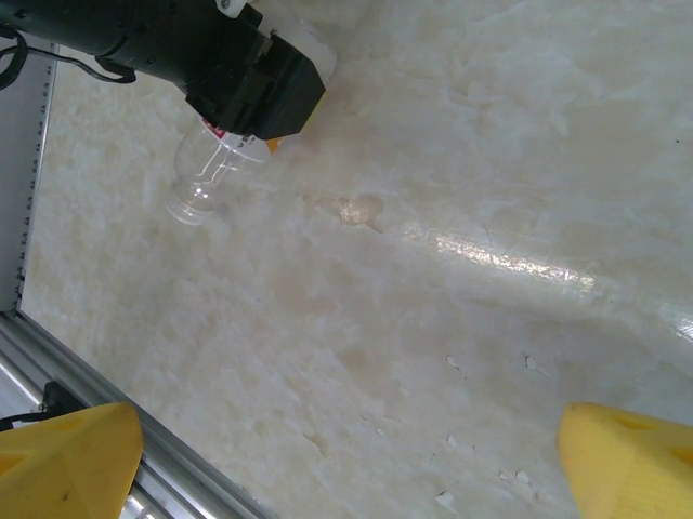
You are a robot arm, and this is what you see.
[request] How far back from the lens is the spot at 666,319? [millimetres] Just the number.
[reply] 230
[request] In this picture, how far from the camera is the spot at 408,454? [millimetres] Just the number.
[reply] 307
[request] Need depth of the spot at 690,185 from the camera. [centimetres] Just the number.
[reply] 22.4
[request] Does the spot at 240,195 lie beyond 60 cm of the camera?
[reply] no
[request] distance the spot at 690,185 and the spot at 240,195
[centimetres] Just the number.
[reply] 32.7
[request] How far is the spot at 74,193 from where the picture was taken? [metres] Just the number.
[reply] 0.544
